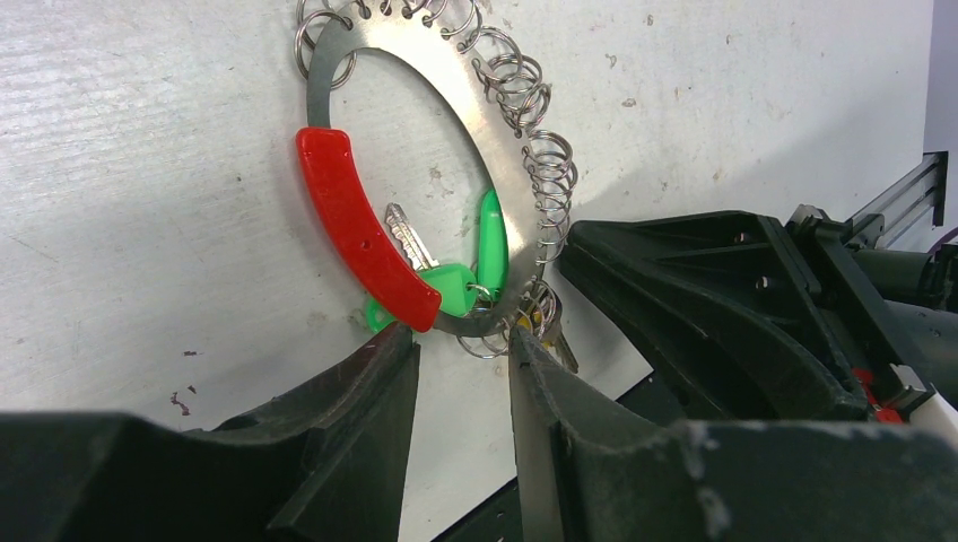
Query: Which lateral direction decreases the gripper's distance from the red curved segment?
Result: left
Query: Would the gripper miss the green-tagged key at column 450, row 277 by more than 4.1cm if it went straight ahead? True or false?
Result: false
